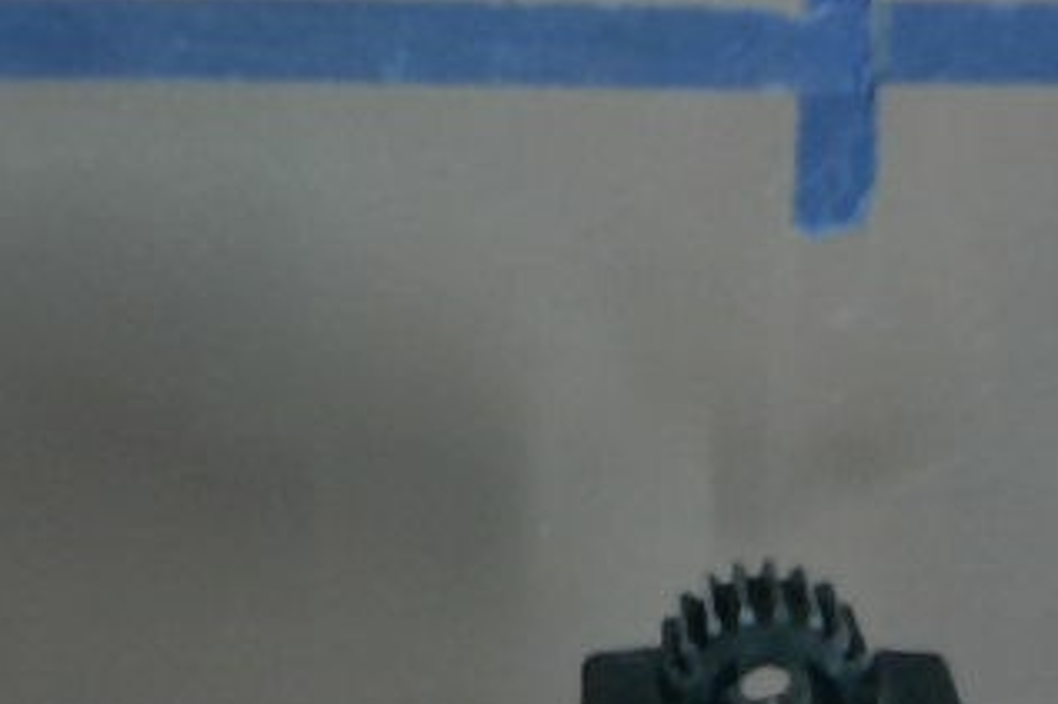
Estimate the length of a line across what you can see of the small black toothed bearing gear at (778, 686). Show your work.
Physical span ≈ 2.0 cm
Endpoints: (666, 693), (869, 681)
Span in the image = √((869 - 666)² + (693 - 681)²) = 203 px
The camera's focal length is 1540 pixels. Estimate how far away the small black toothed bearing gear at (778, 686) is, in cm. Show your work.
Distance = focal length × physical span / span in the image = 1540 × 2.0 / 203 = 15.2 cm
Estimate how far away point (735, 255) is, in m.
0.197
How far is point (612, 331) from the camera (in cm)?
19.7
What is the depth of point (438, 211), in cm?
19.4
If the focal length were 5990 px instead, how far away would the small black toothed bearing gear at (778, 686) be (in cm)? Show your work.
Distance = focal length × physical span / span in the image = 5990 × 2.0 / 203 = 59.0 cm
